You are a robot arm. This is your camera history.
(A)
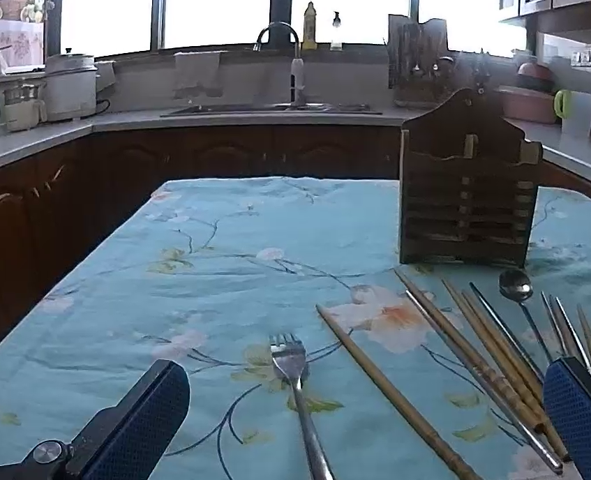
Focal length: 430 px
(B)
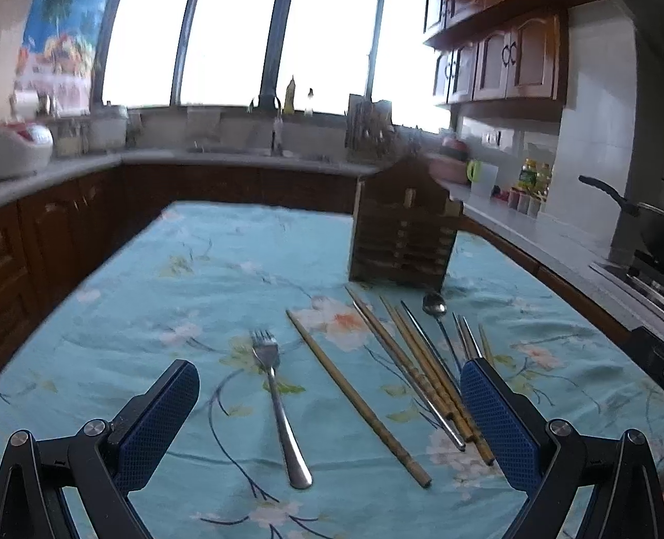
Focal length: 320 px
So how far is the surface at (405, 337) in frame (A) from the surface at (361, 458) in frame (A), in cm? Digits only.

12.6

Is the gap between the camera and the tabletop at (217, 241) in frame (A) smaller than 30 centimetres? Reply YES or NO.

NO.

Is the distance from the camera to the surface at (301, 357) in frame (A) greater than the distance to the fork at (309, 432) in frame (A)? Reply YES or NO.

YES.

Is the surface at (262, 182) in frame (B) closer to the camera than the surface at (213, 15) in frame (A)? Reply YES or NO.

YES.

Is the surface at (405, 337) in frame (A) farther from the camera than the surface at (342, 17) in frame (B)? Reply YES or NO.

NO.

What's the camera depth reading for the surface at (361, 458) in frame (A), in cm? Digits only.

21.2

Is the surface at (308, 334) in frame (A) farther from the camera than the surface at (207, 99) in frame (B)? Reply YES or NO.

NO.

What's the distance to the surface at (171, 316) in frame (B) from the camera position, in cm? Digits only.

30.4

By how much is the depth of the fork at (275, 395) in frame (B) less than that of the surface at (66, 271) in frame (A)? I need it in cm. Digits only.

113.4

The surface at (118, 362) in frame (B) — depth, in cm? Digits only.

22.5

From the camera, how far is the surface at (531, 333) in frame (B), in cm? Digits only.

36.9

